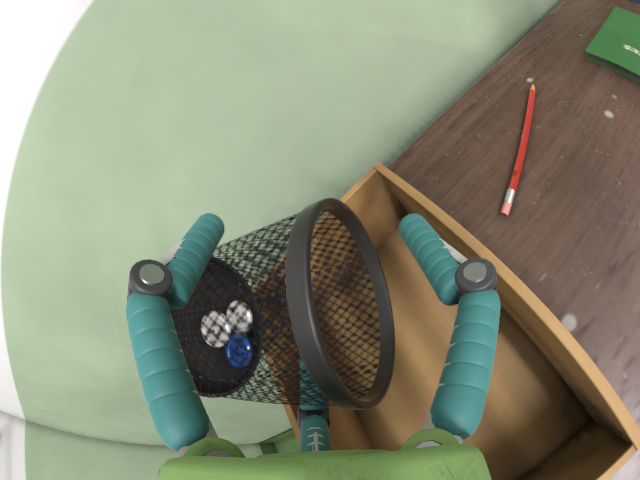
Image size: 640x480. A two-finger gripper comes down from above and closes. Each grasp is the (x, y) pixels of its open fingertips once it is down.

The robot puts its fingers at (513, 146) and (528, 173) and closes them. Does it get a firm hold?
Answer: No

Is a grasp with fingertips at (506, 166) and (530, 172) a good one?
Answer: Yes

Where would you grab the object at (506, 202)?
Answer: [[510, 137], [539, 142]]

